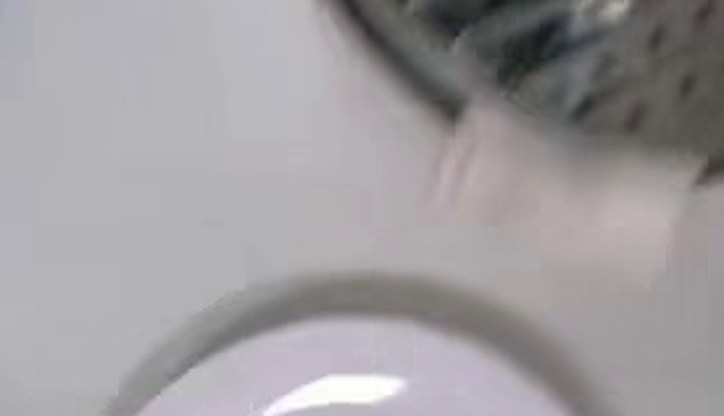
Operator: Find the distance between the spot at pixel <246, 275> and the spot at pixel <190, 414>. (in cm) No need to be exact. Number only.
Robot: 8
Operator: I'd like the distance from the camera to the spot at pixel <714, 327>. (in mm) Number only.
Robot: 482
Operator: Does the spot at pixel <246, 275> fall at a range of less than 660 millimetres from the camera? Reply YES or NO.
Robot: YES.
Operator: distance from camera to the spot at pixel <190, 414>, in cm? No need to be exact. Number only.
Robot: 47
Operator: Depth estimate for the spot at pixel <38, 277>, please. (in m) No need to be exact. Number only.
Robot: 0.49
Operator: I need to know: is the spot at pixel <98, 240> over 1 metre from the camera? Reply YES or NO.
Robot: NO.
